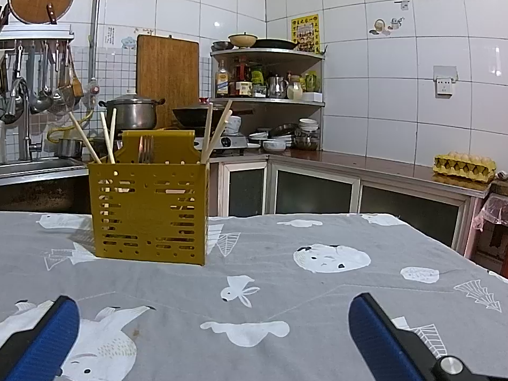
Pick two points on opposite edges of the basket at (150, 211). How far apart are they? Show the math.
Real span ≈ 15.1 cm
Opposite edges: (90, 196), (207, 197)
Span in pixels = √((207 − 90)² + (197 − 196)²) = 117 px
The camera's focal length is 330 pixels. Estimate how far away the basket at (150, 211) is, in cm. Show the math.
Depth = focal length × real span / span in pixels = 330 × 15.1 / 117 = 42.6 cm
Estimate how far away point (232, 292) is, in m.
0.344
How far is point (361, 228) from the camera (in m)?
0.536
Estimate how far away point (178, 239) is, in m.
0.415
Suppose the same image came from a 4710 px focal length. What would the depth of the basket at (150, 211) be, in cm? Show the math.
Depth = focal length × real span / span in pixels = 4710 × 15.1 / 117 = 607.9 cm
